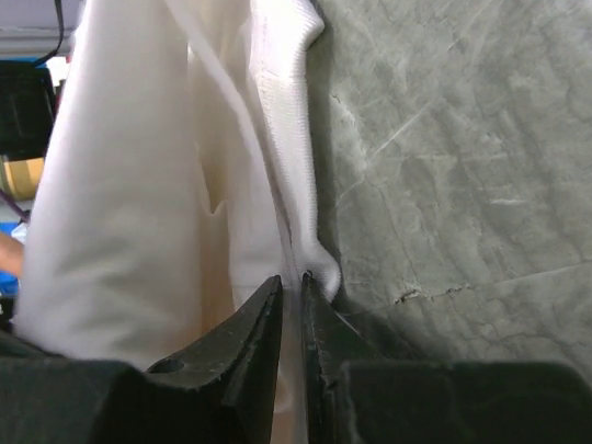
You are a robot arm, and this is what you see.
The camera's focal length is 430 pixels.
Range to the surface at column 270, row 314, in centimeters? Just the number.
11.2
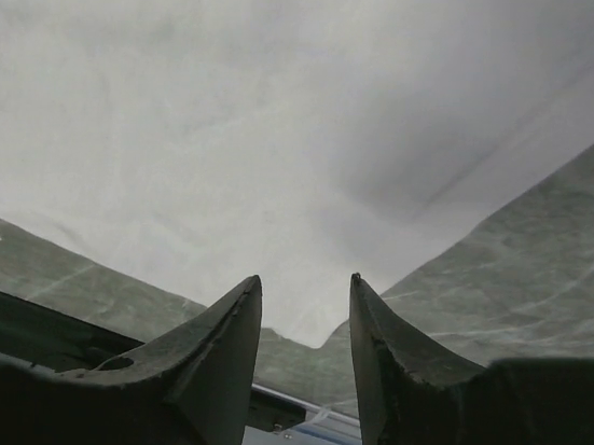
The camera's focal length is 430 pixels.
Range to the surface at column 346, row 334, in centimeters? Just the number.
27.6
